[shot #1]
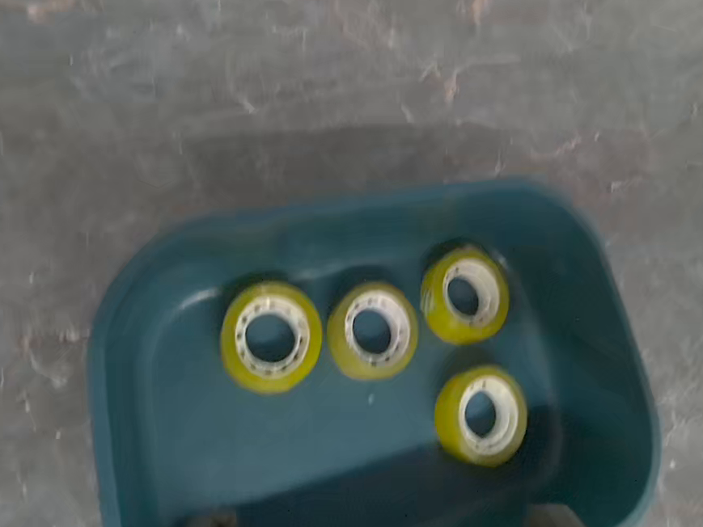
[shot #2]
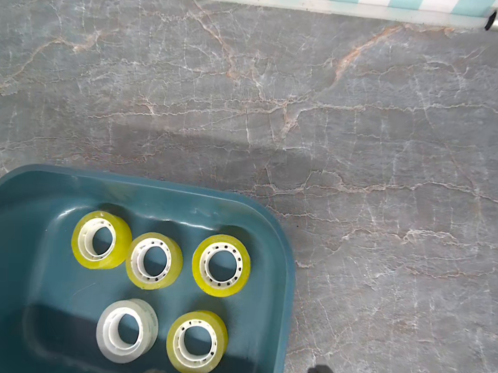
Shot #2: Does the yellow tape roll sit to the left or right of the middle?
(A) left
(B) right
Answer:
A
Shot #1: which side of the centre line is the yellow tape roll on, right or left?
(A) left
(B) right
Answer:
B
